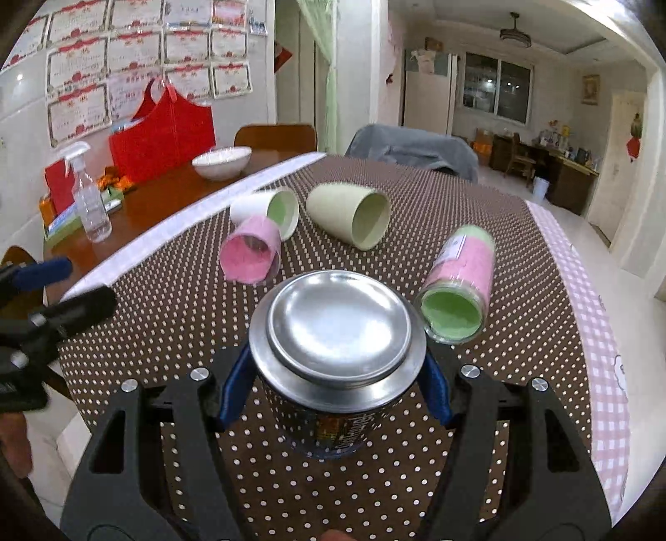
Grasp planning: width of the pale green cup at (352, 213) in millimeters? Reply in plain English.
Answer: My estimate is 74 mm.
Estimate the physical length of the pale green cup at (352, 213) from the picture. I need it in millimeters. Reply in plain English.
Answer: Best guess, 120 mm.
Along the viewing direction, how far away is the pink cup at (250, 252) in millimeters? Reply in plain English.
Answer: 307 mm.
